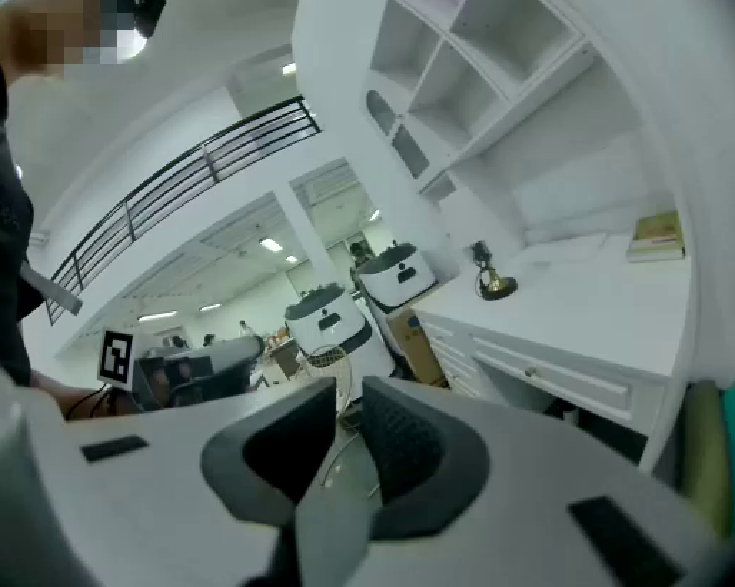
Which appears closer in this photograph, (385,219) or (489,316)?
(489,316)

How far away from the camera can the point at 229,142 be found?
2.235 m

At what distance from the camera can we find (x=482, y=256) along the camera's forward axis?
70.6 centimetres

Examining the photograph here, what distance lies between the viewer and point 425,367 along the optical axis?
1474 mm

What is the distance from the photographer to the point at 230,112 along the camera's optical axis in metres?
2.325

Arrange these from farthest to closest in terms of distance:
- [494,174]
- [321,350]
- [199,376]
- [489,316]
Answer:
[321,350]
[494,174]
[489,316]
[199,376]

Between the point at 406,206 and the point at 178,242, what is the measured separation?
275.6cm

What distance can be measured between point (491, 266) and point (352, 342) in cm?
109.4

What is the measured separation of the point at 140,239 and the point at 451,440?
3.672 metres

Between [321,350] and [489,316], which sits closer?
[489,316]

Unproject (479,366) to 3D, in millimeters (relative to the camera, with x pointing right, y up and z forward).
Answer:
(418, -273, 762)

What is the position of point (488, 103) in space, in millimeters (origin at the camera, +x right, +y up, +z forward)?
(533, 769, 657)

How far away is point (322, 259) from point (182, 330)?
5.037 meters

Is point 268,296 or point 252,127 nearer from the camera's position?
point 252,127

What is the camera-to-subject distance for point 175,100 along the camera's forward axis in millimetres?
1879

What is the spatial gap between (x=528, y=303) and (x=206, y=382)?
74.2 cm

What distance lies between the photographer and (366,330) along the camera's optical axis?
5.420 ft

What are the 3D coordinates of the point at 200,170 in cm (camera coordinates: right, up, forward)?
(-227.6, 168.1, 217.8)

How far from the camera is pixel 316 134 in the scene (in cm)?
228.7

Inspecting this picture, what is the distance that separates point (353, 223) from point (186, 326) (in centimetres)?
508.9

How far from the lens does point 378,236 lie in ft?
16.371

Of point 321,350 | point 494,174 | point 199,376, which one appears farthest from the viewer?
point 321,350

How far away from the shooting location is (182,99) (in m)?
1.949
